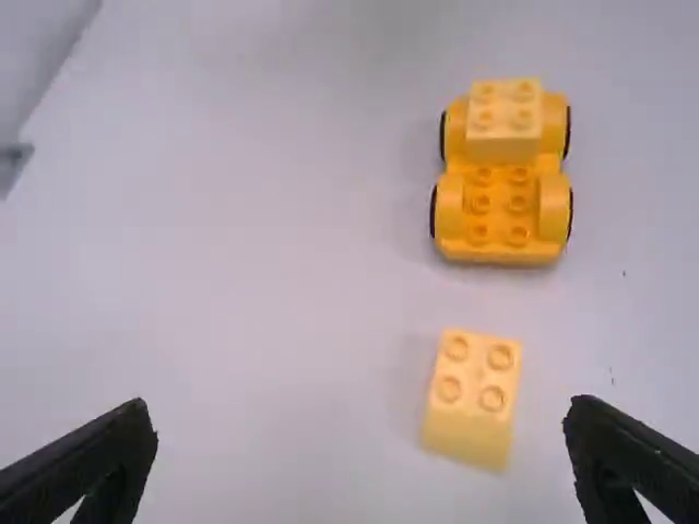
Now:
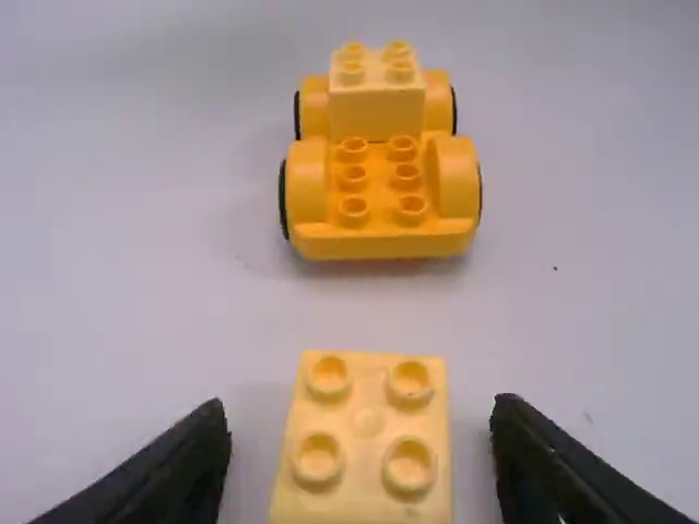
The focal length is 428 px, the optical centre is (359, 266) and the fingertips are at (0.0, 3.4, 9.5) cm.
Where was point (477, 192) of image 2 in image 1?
[567, 223]
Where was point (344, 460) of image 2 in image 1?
[462, 390]
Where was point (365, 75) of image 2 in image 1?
[494, 123]
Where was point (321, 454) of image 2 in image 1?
[452, 385]
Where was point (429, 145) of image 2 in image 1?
[537, 181]
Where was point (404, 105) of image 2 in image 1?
[523, 146]
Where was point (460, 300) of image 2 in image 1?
[546, 292]
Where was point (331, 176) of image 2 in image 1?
[466, 200]
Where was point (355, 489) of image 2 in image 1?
[466, 403]
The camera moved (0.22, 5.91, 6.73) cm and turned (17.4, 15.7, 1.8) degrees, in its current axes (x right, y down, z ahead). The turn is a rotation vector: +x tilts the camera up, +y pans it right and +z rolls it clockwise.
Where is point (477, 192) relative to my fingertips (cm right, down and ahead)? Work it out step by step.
In image 1: (567, 223)
Lens distortion: small
Corrected for the turn = (567, 223) rotated by (-17.4, -15.7, -1.8) degrees = (438, 349)
Shift in y = 349 - 192 = 157 px
Pixels from centre = 349 - 266 = 83 px
Depth = (focal length · move down - pixels from centre · move ahead) / shift = (428 · 5.91 - 83 · 6.73) / 157 = (2529.48 - 558.59) / 157 = 1970.89 / 157 = 12.6 cm
Right of the camera = (x - centre x) · depth / focal length = (477 - 359) · 12.6 / 428 = 3.5 cm
Down from the camera = (y - centre y) · depth / focal length = (192 - 266) · 12.6 / 428 = -2.2 cm
From the fingertips = (right, down, depth) - fingertips = (3.5, -2.2, 12.6) - (0.0, 3.4, 9.5) = (3.5, -5.6, 3.1) cm
Would closing now pinch that exact spot? no
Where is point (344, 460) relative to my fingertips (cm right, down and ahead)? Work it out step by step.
In image 1: (462, 390)
Lens distortion: small
Corrected for the turn = (462, 390) rotated by (-17.4, -15.7, -1.8) degrees = (355, 542)
Shift in y = 542 - 460 = 82 px
Pixels from centre = 542 - 266 = 276 px
Depth = (focal length · move down - pixels from centre · move ahead) / shift = (428 · 5.91 - 276 · 6.73) / 82 = (2529.48 - 1857.48) / 82 = 672 / 82 = 8.2 cm
Right of the camera = (x - centre x) · depth / focal length = (344 - 359) · 8.2 / 428 = -0.3 cm
Down from the camera = (y - centre y) · depth / focal length = (460 - 266) · 8.2 / 428 = 3.7 cm
From the fingertips = (right, down, depth) - fingertips = (-0.3, 3.7, 8.2) - (0.0, 3.4, 9.5) = (-0.3, 0.3, -1.3) cm
Would closing now pinch that exact spot? yes
